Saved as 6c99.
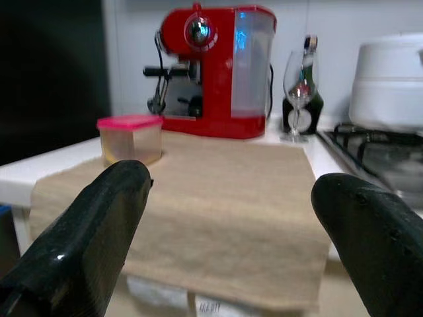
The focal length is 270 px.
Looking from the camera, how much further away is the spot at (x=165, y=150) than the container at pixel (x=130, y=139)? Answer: ~12.5 cm
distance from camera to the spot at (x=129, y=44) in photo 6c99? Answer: ~81.0 cm
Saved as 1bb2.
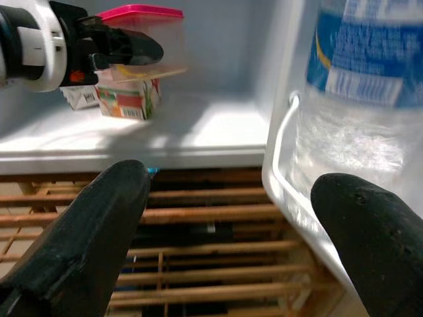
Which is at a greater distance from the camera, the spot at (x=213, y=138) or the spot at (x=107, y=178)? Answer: the spot at (x=213, y=138)
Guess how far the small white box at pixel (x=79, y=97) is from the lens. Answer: ~37.8 cm
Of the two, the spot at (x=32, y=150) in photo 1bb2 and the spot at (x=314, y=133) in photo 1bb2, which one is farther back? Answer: the spot at (x=32, y=150) in photo 1bb2
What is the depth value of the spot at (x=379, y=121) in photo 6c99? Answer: ~50.3 cm
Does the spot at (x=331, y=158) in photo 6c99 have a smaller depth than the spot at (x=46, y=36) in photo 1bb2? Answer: no
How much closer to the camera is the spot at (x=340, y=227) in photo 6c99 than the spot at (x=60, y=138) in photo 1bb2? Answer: 23.4 cm
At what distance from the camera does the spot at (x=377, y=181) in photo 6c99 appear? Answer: ~32.0 cm
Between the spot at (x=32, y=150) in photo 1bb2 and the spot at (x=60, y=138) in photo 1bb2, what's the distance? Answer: ~3.2 cm
